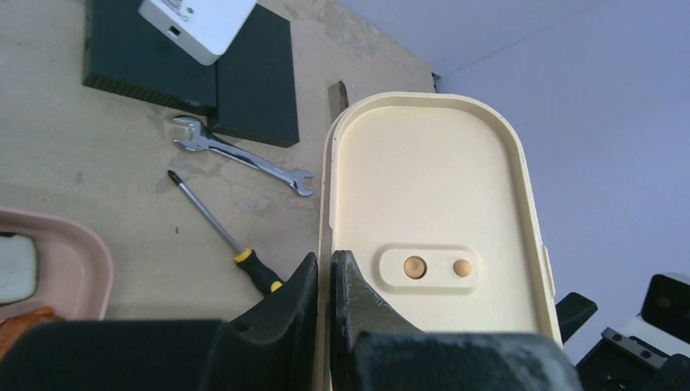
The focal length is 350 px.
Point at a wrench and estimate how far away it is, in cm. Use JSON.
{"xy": [204, 142], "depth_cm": 33.5}
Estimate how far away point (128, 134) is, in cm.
29.0
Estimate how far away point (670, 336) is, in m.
0.25
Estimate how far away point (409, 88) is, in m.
0.69
